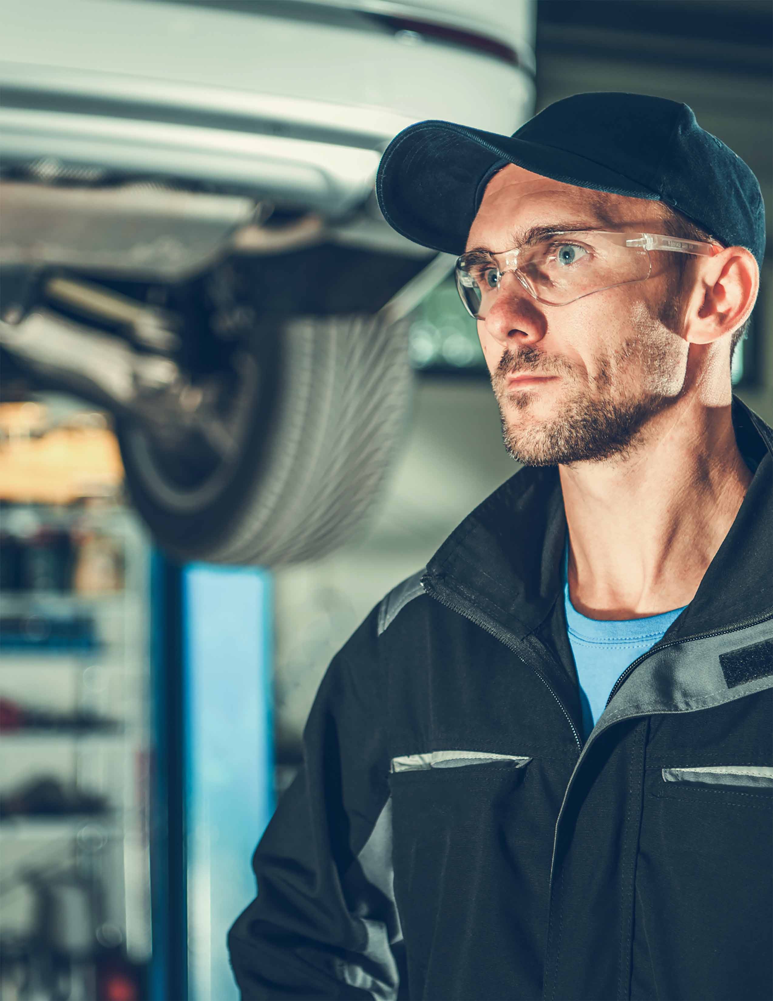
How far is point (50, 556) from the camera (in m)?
4.14
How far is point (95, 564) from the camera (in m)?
4.21
